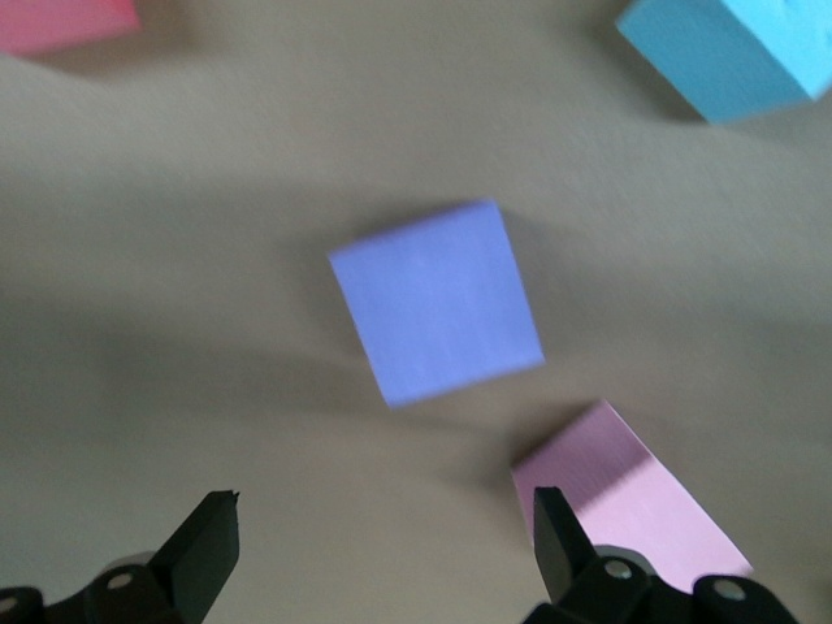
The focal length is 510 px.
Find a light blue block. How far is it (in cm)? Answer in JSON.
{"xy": [432, 286], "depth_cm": 17.3}
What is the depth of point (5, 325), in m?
0.244
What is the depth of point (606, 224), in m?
0.225
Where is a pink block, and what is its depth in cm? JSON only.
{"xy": [628, 501], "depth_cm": 19.2}
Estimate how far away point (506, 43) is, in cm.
20.9
